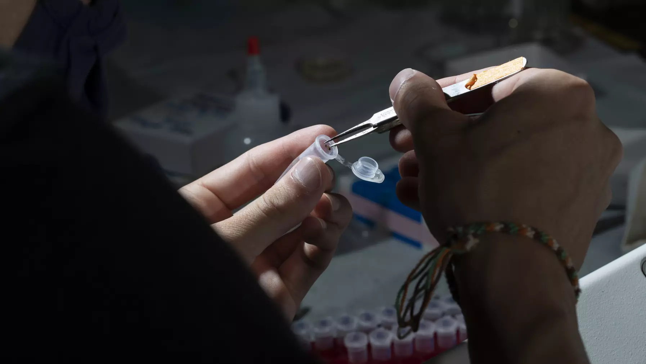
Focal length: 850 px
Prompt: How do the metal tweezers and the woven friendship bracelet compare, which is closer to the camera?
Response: The closer one is the woven friendship bracelet.

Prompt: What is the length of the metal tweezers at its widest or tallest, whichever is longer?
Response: About 11.0 cm.

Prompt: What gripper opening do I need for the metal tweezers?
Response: About 1.0 cm, judging by the image.

